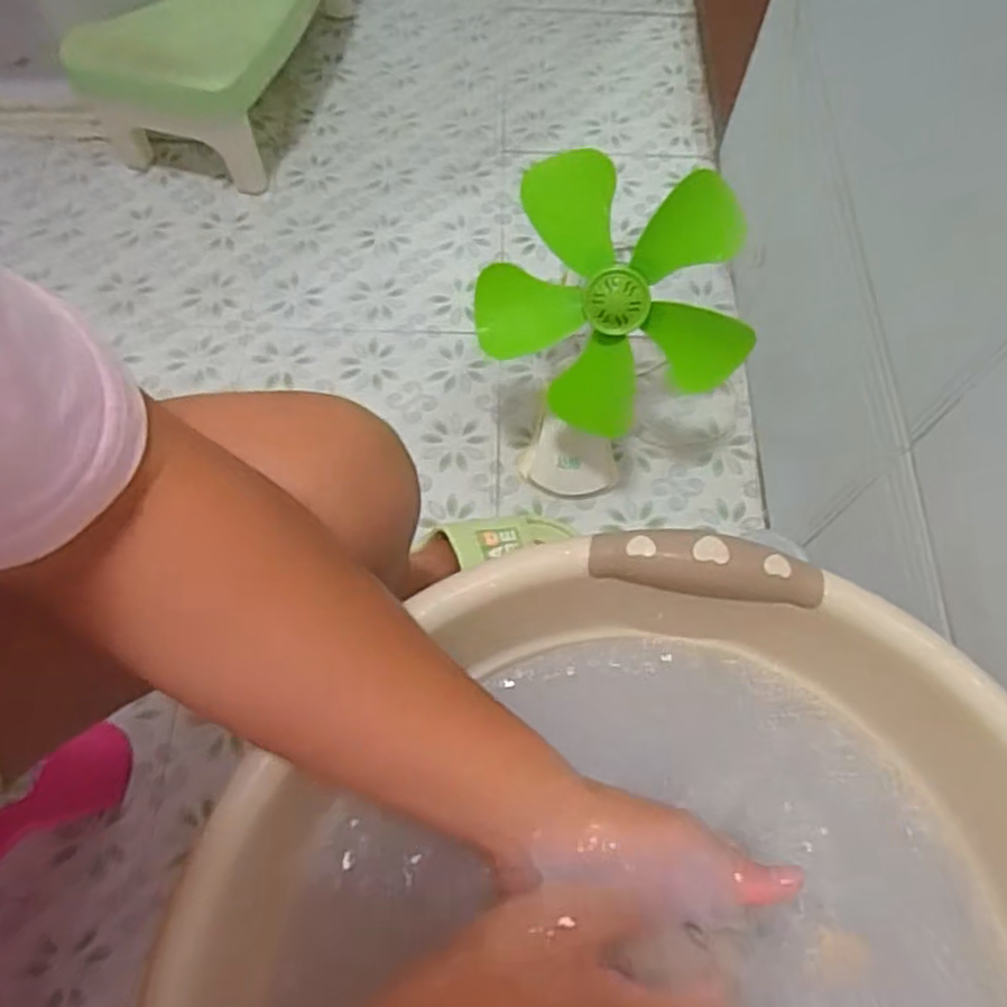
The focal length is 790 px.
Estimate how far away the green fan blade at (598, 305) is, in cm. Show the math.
Edge pixels: (606, 153), (606, 440)
True size ≈ 24.7 cm
Apparent size = 440 - 153 = 287 px
Distance = focal length × true size / apparent size = 790 × 24.7 / 287 = 68.0 cm
